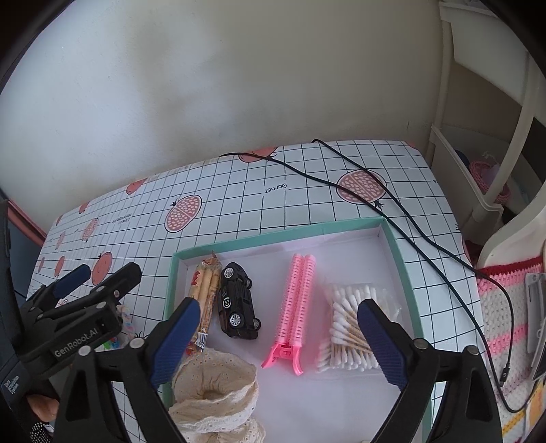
Operator: How far into the scene is the black toy car seen at (235, 309), counting from the camera? [millimeters] Reply in plain English.
Robot: The distance between the camera and the black toy car seen at (235, 309) comes out to 168 mm.
Operator: Judging by the image, how wide do you think the black toy car seen at (235, 309) is? [millimeters] Reply in plain English.
Robot: A gripper closing on the black toy car seen at (235, 309) needs an opening of about 32 mm.
